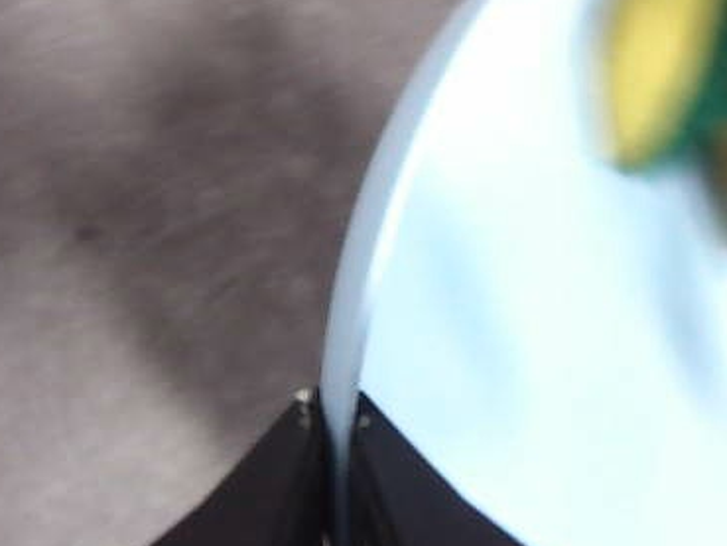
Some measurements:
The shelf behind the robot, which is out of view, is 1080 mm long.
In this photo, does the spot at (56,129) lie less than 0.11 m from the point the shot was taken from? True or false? False
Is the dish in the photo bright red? No, it's white.
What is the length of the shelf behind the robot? The shelf behind the robot is 1080 mm long.
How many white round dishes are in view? There is one white round dish in view.
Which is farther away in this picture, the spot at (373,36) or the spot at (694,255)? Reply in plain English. From the camera's viewpoint, the farther of the spot at (373,36) and the spot at (694,255) is the spot at (373,36).
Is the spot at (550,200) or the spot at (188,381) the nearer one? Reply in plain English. In the comparison between the spot at (550,200) and the spot at (188,381), the closer to the camera is the spot at (550,200).
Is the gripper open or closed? The gripper is closed on the rim of the dish.
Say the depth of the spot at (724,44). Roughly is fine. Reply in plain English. The distance from the camera to the spot at (724,44) comes out to 0.19 m.
